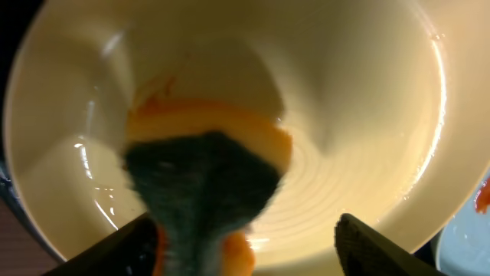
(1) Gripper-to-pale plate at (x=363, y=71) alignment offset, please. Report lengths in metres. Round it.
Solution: 0.05 right; 0.05 up
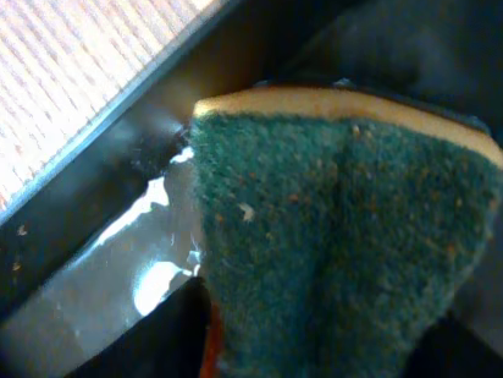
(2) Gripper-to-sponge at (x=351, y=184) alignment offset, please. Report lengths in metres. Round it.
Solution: 0.01 right; 0.04 up
